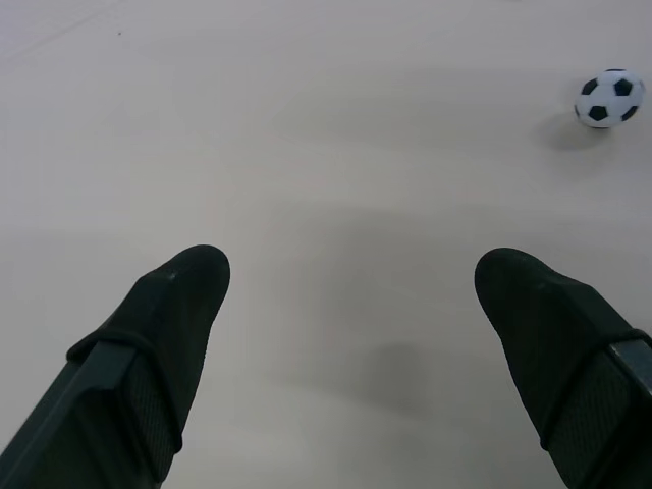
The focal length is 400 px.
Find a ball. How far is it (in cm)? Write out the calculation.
Position in the image: (609, 98)
Edge pixels: (595, 77), (624, 122)
Span in the image = sqrt((624 - 595)^2 + (122 - 77)^2) = 54 px
True span: about 2.1 cm
Distance = focal length * true span / span in the image = 400 * 2.1 / 54 = 15.6 cm
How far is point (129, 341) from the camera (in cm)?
6.2
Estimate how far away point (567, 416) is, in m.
0.069
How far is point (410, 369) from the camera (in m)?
0.107
